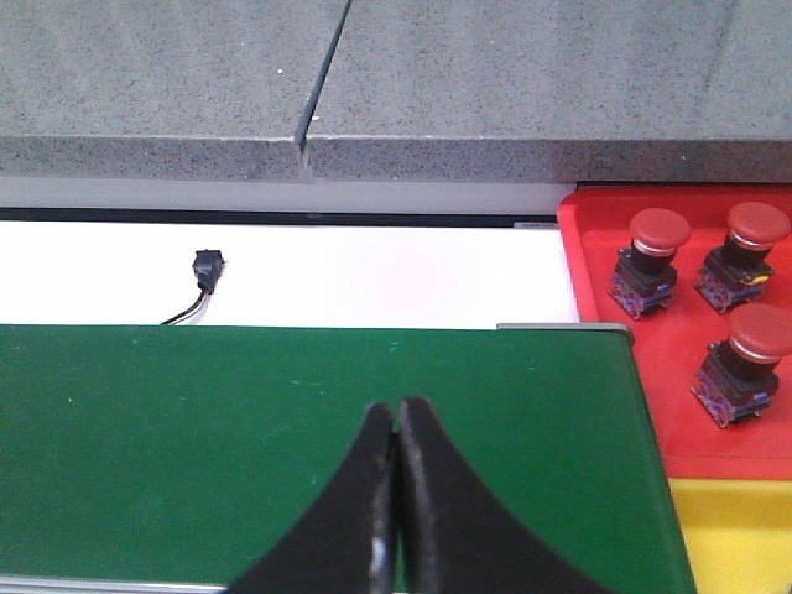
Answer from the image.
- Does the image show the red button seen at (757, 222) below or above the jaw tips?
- above
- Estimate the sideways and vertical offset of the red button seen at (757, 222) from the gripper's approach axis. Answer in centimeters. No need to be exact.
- right by 23 centimeters, down by 3 centimeters
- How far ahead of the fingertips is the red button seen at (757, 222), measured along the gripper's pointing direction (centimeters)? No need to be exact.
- 29 centimeters
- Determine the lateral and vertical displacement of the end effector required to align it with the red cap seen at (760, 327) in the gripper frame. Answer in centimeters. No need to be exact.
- right by 20 centimeters, down by 7 centimeters
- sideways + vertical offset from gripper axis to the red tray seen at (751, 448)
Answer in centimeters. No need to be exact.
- right by 21 centimeters, down by 15 centimeters
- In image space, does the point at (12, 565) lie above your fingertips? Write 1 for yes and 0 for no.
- 0
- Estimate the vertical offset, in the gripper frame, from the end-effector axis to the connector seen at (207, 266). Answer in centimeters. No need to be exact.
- down by 9 centimeters
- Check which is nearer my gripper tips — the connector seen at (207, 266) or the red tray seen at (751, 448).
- the red tray
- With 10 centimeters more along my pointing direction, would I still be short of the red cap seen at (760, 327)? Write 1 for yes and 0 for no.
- 1
